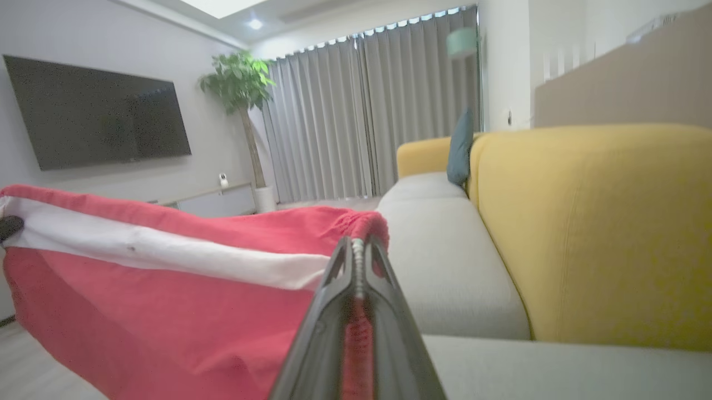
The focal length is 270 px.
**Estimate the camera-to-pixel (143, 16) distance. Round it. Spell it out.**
two hundred forty-three centimetres

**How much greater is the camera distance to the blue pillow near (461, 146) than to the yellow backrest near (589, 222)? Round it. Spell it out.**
one hundred twenty-eight centimetres

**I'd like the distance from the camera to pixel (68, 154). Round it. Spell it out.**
one hundred eighty-four centimetres

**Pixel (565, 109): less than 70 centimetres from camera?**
no

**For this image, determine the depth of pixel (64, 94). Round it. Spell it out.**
one hundred eighty-three centimetres

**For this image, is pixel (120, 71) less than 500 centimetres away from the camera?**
yes

